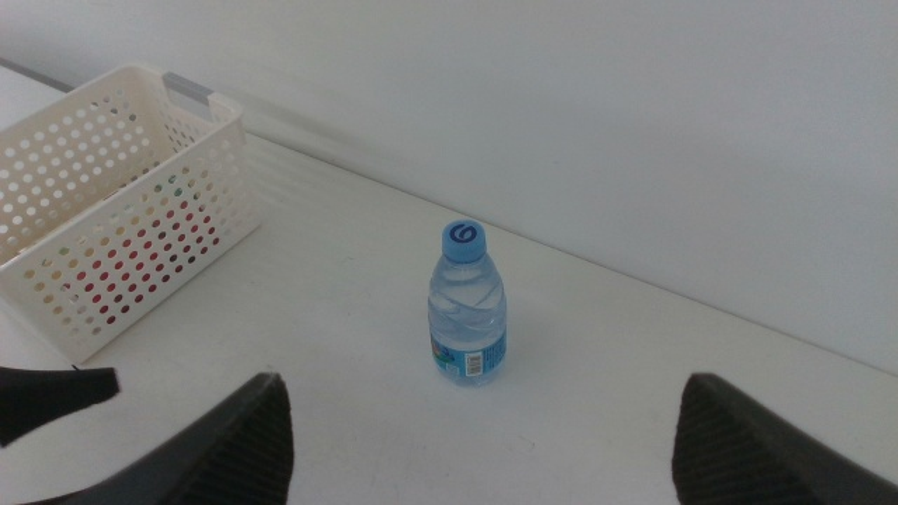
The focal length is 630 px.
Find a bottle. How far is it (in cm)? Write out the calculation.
Location: (466, 300)
Edges: (428, 303), (505, 303)
Size in pixels = 505 - 428 = 77 px
Physical size ≈ 6.1 cm
Depth = focal length × physical size / size in pixels = 630 × 6.1 / 77 = 49.9 cm
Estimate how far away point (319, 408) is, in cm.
54.4
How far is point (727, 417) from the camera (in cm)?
9.7
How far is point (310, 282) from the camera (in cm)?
64.6
